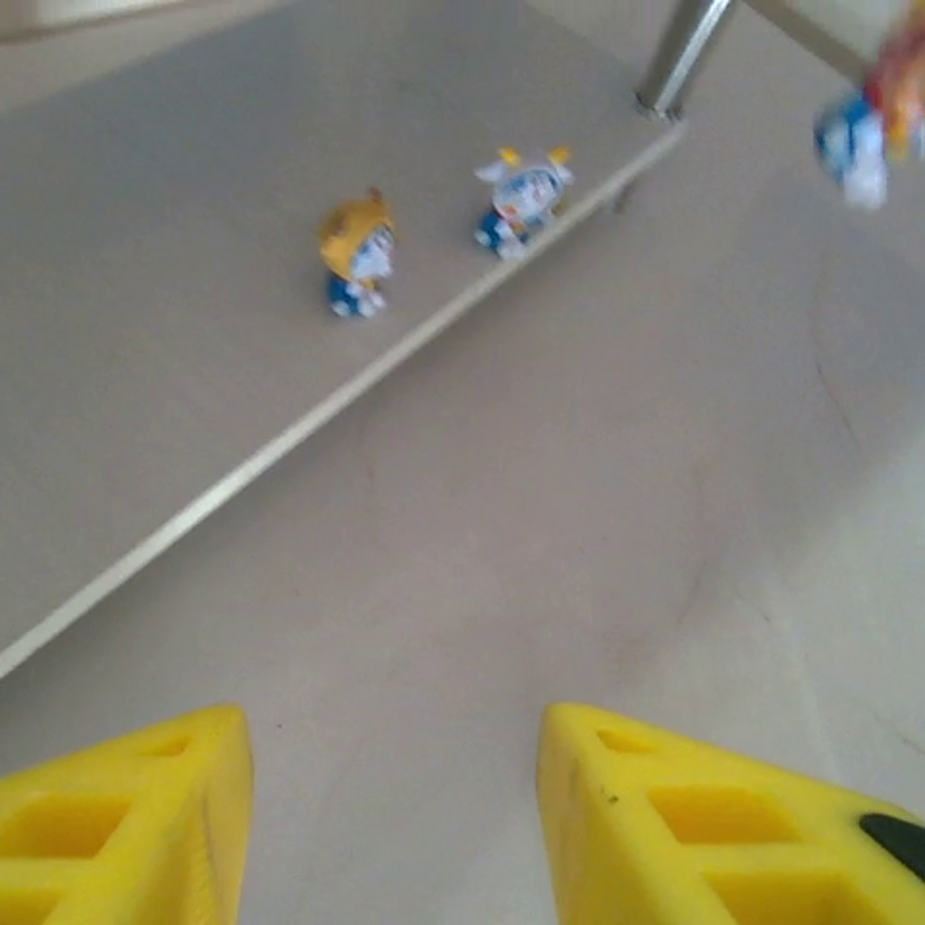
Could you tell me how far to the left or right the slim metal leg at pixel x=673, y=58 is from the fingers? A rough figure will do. Right: 0.15 meters.
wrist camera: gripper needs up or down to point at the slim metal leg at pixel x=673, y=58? Up.
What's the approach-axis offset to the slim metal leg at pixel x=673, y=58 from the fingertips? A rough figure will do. 0.37 meters.
